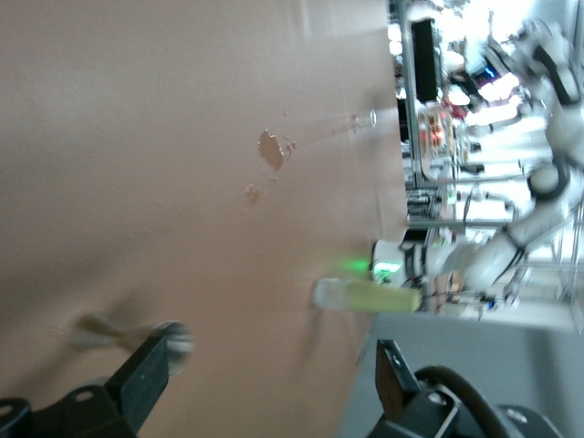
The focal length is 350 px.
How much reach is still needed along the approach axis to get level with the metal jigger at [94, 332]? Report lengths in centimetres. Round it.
About 20cm, forward only.
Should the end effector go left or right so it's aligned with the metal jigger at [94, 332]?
left
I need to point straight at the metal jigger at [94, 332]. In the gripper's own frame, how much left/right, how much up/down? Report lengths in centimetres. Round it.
The gripper should go 20cm to the left and 7cm down.
